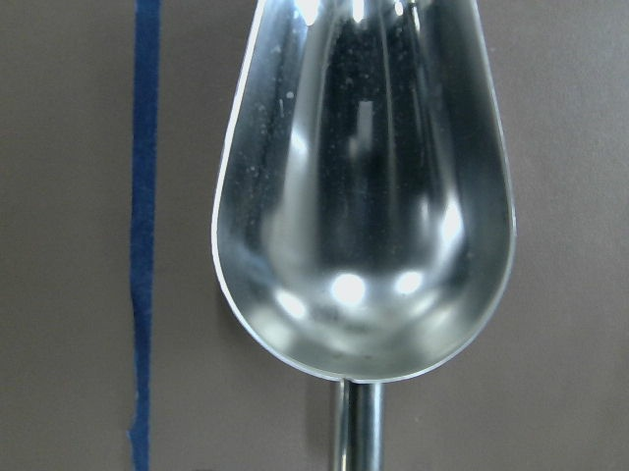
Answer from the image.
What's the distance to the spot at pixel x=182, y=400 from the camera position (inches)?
Approximately 7.9in.
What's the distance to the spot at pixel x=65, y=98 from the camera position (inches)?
Approximately 7.2in.
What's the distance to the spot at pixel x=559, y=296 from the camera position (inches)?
Approximately 7.7in.
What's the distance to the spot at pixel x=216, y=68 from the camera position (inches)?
Approximately 7.1in.
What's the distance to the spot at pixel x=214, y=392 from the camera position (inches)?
Approximately 7.9in.
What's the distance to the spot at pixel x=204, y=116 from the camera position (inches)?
Approximately 7.2in.
